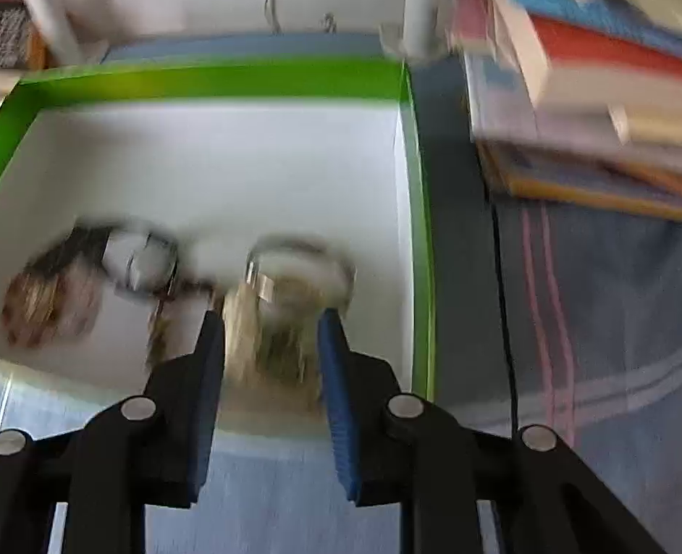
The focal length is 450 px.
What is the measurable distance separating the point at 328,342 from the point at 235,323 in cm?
10.2

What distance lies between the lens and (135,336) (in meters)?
0.233

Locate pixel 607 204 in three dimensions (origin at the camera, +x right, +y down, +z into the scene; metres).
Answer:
(0.184, -0.041, 0.263)

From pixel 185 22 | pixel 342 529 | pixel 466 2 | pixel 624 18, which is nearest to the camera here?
pixel 624 18

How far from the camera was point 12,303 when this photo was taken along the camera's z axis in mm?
232

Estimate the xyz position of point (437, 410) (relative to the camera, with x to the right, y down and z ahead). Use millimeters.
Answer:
(19, 26, 83)

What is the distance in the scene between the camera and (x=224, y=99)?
266mm

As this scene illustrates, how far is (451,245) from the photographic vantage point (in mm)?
264

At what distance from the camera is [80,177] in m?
0.285

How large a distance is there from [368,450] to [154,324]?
7.61 inches

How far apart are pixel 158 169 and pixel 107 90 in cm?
6.8

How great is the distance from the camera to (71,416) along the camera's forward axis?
0.210m

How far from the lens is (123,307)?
241mm

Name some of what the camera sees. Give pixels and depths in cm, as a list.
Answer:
- pale cream watch (274, 327): 20.5 cm

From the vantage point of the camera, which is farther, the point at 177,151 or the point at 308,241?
the point at 177,151

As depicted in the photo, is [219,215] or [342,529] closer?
[342,529]

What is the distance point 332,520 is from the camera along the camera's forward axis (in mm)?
196

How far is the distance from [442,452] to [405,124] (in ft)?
0.694
